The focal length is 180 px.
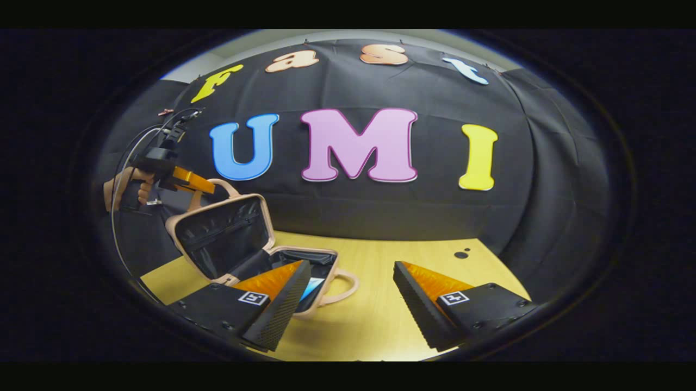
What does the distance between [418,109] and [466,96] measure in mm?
245

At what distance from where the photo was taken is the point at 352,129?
513 millimetres

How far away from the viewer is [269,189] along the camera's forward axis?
1.969ft

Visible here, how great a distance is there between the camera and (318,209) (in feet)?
2.028

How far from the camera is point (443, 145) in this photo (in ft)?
1.605

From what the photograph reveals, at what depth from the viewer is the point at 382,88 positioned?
0.473m

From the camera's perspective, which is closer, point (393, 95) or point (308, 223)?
point (393, 95)

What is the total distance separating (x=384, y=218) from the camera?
0.600 metres

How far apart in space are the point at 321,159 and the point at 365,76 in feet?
1.283

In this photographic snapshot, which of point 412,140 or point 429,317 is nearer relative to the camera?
point 429,317

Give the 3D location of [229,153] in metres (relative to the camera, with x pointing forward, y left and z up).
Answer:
(0.538, 0.465, 0.204)

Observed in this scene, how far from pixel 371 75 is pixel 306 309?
2.668 feet

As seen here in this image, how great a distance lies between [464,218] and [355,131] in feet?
1.784

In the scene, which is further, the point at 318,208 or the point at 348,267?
the point at 318,208

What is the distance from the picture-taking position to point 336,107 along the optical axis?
50.5cm

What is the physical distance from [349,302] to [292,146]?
1.855 feet

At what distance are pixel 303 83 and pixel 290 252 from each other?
68.0 cm

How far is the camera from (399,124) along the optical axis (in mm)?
490

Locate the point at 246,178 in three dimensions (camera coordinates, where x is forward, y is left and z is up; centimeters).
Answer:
(56.7, 38.8, 9.0)

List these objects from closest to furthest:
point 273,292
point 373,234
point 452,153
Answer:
point 273,292, point 452,153, point 373,234

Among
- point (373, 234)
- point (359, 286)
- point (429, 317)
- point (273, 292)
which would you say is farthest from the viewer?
point (373, 234)

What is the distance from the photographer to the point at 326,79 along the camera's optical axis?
48.2 cm

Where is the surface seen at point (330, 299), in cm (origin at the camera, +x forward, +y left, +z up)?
(35.6, 4.5, -27.6)
